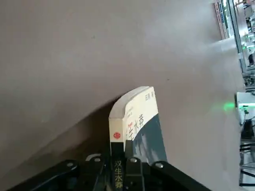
the paperback at (137,123) camera depth ... 19.3 cm
the point at (126,176) z distance from camera ... 8.5 cm
point-to-point distance the point at (152,175)–the paperback at (137,123) ... 9.5 cm
the point at (137,14) distance from viewpoint ... 30.3 cm
the point at (237,90) depth ... 118.0 cm
